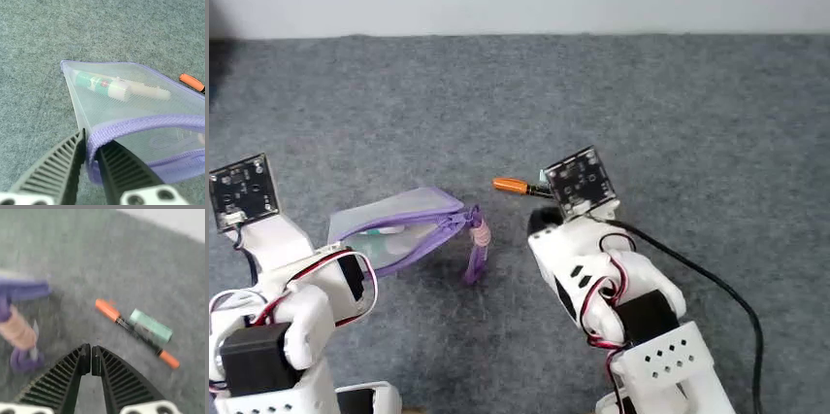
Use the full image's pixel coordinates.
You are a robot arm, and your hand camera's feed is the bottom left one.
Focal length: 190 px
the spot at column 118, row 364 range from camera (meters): 0.11
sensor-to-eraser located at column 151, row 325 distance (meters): 0.27
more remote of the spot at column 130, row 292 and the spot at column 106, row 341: spot at column 130, row 292
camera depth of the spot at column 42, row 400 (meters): 0.08
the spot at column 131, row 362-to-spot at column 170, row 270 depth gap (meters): 0.09
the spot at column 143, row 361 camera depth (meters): 0.25
